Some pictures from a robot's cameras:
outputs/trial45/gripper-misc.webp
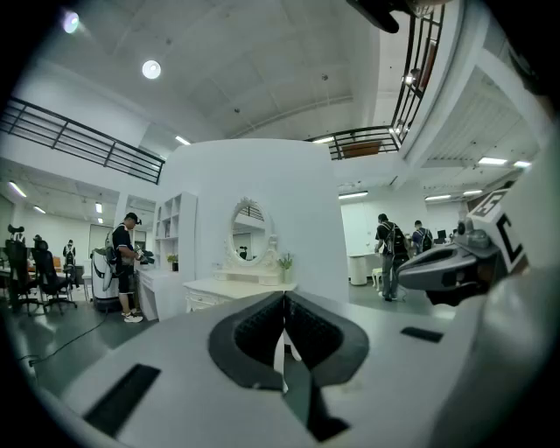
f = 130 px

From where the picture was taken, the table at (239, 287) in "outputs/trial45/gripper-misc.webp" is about 0.97 m away.
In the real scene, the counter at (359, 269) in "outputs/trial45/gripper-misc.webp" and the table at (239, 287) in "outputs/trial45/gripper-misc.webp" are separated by 2.95 m, point to point.
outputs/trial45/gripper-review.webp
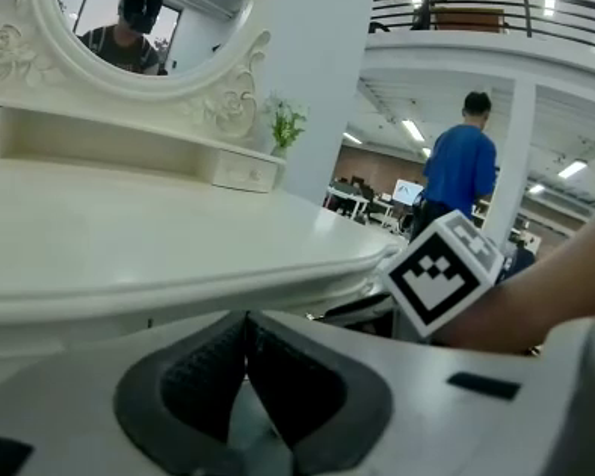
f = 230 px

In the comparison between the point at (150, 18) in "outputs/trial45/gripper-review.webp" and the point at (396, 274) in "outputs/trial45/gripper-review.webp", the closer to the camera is the point at (396, 274) in "outputs/trial45/gripper-review.webp".
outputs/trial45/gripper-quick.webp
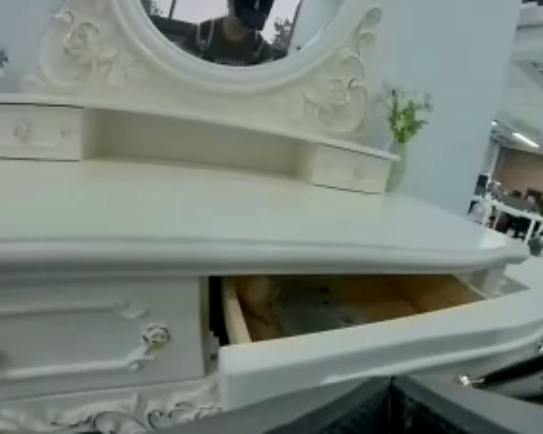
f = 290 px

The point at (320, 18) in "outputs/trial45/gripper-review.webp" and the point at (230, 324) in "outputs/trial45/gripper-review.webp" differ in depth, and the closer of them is the point at (230, 324) in "outputs/trial45/gripper-review.webp".
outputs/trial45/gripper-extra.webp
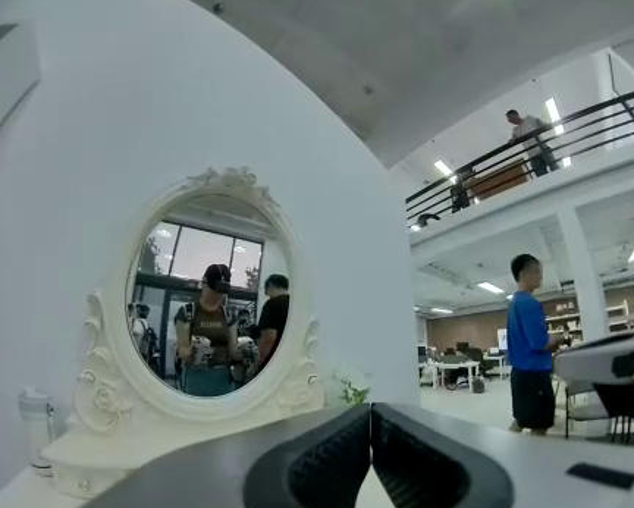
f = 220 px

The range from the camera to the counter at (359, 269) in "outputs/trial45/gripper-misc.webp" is 2.82 m.
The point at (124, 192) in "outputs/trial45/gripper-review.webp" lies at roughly 0.23 m from the camera.
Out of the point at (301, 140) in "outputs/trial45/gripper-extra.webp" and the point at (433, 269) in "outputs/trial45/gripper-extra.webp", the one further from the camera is the point at (433, 269) in "outputs/trial45/gripper-extra.webp".
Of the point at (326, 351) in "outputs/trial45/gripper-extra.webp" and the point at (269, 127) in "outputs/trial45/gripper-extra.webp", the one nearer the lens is the point at (326, 351) in "outputs/trial45/gripper-extra.webp".
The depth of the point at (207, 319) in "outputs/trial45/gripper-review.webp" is 0.09 m.
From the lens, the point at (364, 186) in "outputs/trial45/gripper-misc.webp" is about 3.28 m away.
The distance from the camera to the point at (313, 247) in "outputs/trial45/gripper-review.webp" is 0.29 m.
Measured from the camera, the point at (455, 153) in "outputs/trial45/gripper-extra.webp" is 4.28 m away.
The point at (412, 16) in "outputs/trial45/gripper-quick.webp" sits 0.59 m from the camera.
